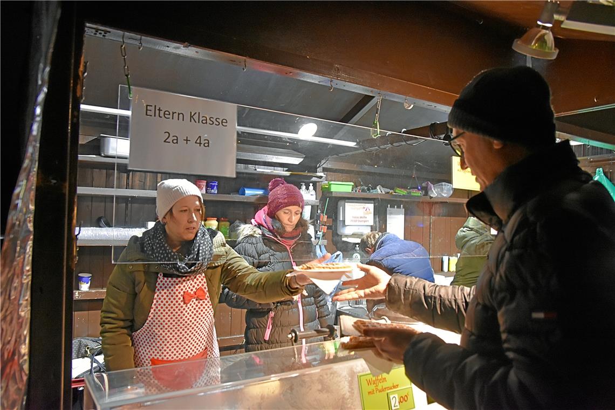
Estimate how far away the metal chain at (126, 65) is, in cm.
102.0
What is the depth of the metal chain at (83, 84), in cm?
89.4
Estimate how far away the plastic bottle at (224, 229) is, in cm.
126.0
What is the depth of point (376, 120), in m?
1.560
